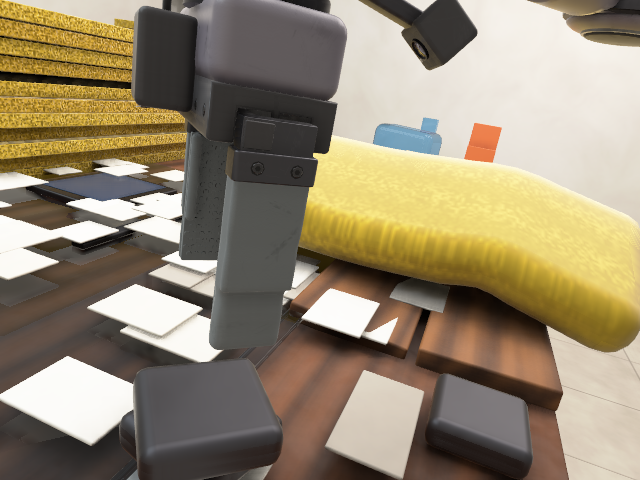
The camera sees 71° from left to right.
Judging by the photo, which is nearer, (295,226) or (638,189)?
(295,226)

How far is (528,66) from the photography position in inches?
113.87

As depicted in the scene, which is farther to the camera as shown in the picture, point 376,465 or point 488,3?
point 488,3

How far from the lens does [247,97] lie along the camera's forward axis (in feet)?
0.516

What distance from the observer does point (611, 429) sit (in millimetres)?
1667

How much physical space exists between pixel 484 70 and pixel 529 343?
9.607 ft

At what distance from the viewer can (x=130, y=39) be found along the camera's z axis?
89.7 centimetres

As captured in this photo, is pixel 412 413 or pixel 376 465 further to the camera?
pixel 412 413

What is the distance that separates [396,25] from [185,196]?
3.257 meters

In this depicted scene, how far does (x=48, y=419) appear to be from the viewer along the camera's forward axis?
0.914 ft

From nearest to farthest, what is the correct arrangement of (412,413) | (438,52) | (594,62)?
(438,52)
(412,413)
(594,62)

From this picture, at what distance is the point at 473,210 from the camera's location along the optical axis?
21.86 inches

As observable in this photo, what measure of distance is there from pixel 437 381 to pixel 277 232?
10.79 inches

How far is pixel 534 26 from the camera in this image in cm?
282.6

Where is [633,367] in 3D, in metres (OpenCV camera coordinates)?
(1.492, 0.607, 2.143)

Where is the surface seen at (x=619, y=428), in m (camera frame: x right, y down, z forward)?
(1.118, 0.704, 1.680)

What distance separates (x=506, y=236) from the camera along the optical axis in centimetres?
50.5

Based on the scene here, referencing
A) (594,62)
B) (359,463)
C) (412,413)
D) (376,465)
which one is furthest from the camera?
(594,62)

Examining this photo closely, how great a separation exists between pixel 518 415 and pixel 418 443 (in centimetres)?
8.3

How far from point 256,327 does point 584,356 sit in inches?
95.52

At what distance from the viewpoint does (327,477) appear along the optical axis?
0.979 feet

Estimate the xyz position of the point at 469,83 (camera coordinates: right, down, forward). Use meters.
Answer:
(1.009, -1.056, 3.037)

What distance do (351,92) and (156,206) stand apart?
286.4 centimetres
